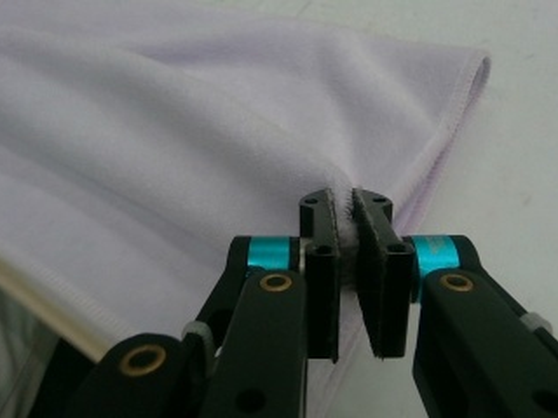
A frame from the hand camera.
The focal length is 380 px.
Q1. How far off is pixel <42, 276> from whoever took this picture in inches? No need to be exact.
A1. About 7 inches.

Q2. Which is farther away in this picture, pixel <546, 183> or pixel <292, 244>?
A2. Pixel <546, 183>.

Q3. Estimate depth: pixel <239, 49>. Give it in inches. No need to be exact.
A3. About 9 inches.

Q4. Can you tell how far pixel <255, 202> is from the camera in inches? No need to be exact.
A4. About 6 inches.

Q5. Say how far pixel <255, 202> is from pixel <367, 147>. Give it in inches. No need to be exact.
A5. About 2 inches.

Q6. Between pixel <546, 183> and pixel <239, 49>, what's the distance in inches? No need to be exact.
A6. About 7 inches.

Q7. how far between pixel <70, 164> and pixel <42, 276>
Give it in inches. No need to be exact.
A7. About 2 inches.

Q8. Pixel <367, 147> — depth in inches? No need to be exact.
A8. About 7 inches.

